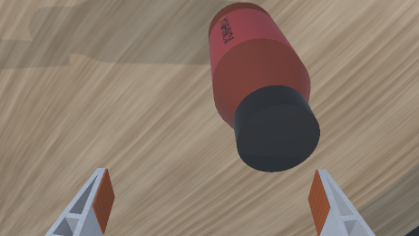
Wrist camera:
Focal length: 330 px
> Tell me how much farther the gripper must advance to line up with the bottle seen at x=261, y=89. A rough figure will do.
2 cm or so.
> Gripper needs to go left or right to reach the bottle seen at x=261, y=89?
Hmm, right.
